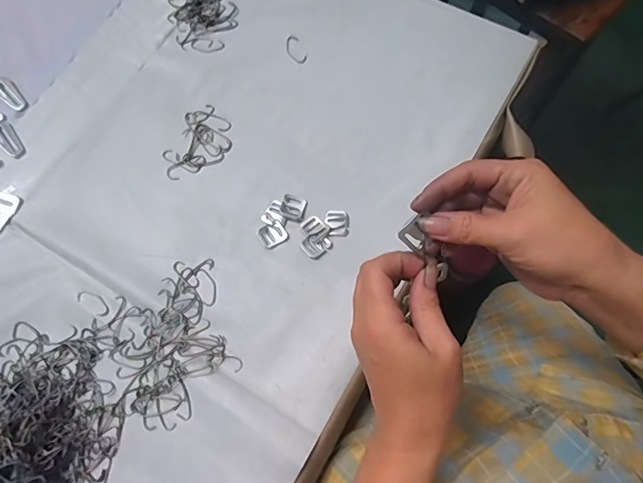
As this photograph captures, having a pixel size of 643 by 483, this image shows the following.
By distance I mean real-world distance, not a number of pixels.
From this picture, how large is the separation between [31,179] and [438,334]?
1.426 feet

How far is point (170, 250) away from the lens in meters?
0.425

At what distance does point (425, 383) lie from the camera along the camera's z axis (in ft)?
0.854

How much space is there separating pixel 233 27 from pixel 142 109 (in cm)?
14.1

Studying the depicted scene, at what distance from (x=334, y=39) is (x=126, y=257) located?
1.050 ft

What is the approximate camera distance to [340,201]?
1.434 ft

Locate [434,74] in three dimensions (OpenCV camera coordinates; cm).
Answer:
(12.1, -17.9, 47.3)

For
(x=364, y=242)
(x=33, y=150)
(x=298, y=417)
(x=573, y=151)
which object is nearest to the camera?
(x=298, y=417)

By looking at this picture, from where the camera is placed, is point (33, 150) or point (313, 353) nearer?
point (313, 353)

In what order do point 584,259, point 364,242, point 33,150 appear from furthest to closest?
point 33,150 → point 364,242 → point 584,259

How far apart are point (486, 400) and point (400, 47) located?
36.6cm

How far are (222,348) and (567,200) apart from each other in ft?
0.971

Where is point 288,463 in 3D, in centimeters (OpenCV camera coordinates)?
(-2.7, 18.3, 36.2)

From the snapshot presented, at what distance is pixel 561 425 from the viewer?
278 millimetres

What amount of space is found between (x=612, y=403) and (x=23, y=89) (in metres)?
0.683

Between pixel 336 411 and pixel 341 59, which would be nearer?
pixel 336 411

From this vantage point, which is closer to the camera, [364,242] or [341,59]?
[364,242]

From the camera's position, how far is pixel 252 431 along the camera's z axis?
372 mm

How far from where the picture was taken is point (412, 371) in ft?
0.844

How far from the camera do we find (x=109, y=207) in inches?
17.24

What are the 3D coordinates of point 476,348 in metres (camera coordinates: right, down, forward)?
(0.185, 0.127, 0.526)

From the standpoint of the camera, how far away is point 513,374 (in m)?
0.470

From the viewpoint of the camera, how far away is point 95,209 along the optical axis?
0.437 meters
